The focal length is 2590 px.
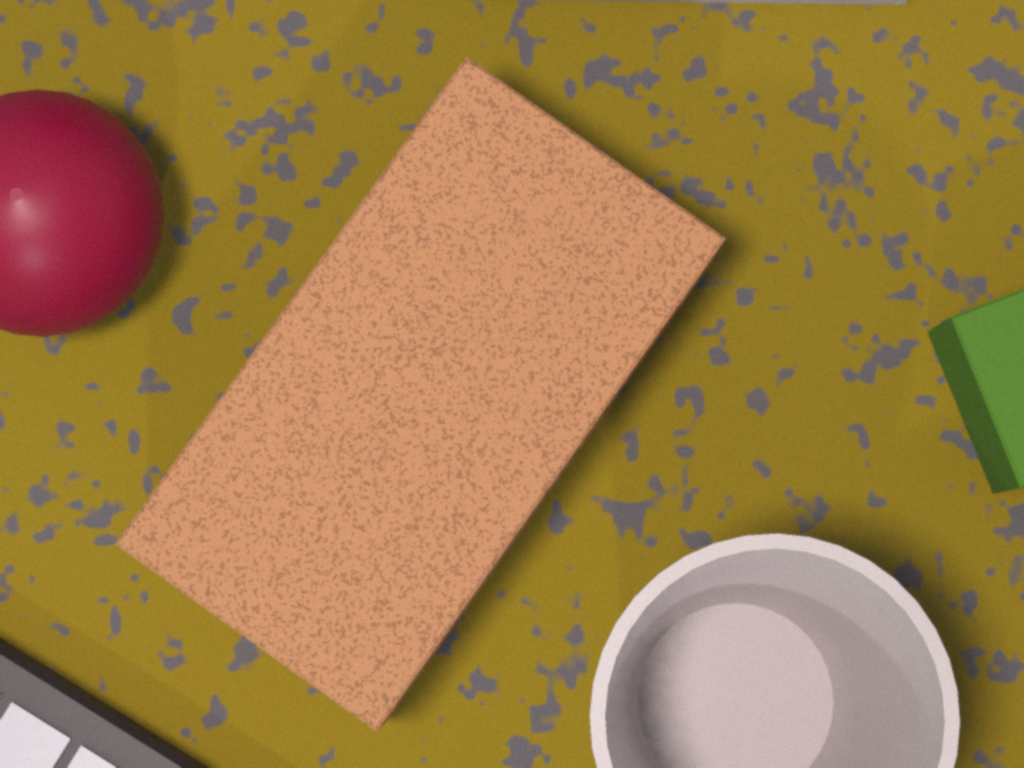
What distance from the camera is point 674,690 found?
0.612 m

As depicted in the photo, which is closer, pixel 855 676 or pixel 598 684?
pixel 598 684

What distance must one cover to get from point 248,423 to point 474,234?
0.213 feet

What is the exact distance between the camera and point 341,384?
569 mm

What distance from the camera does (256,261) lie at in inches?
24.57

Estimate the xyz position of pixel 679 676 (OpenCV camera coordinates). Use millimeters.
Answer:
(40, 69, 612)

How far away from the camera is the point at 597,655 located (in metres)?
0.616

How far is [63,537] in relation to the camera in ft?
2.029

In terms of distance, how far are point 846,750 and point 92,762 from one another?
0.173m

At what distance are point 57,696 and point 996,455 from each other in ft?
0.737

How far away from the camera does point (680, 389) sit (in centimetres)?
62.2

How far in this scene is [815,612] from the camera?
0.586 meters

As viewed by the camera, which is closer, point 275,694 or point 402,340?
point 402,340

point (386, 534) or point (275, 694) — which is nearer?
point (386, 534)

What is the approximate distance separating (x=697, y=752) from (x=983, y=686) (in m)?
0.070

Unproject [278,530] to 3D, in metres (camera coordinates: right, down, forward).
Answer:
(-0.051, 0.032, 0.567)

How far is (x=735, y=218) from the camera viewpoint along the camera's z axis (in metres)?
0.625

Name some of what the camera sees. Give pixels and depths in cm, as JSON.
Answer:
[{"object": "ball", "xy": [71, 213], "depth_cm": 57.0}]
